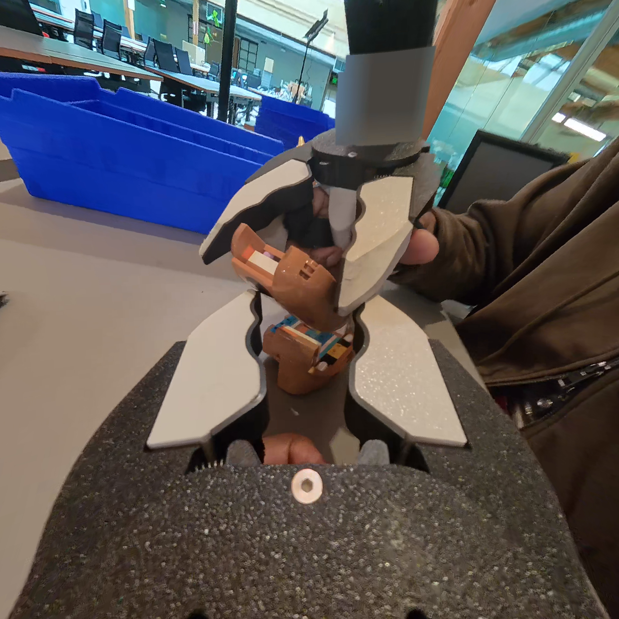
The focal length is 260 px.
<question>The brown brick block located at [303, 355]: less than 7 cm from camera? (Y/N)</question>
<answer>N</answer>
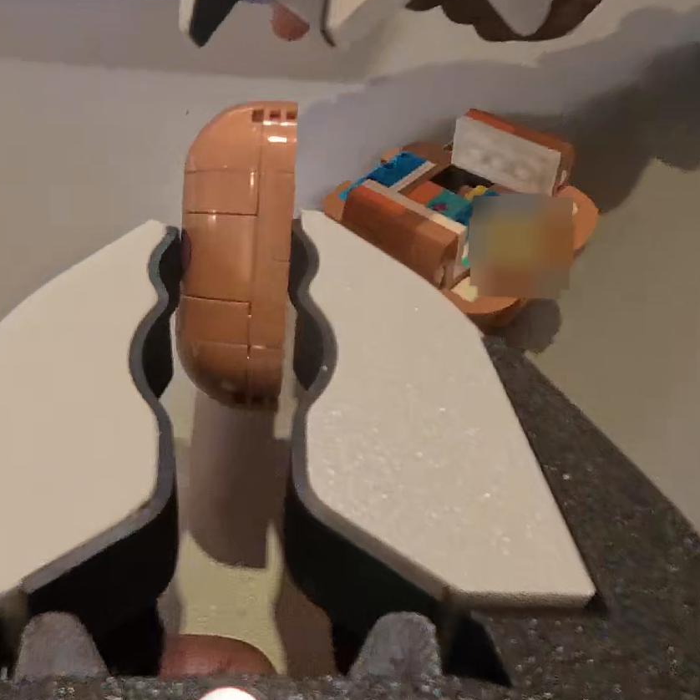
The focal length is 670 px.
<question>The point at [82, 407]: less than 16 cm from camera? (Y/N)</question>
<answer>Y</answer>
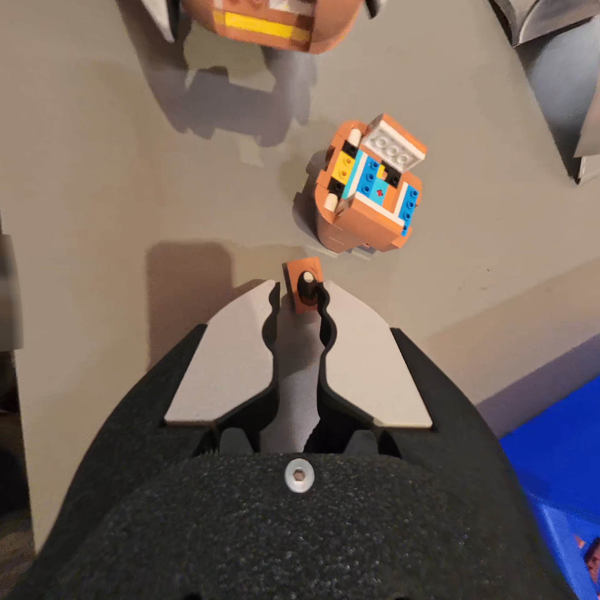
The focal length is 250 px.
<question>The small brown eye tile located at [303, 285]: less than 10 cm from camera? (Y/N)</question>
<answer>N</answer>
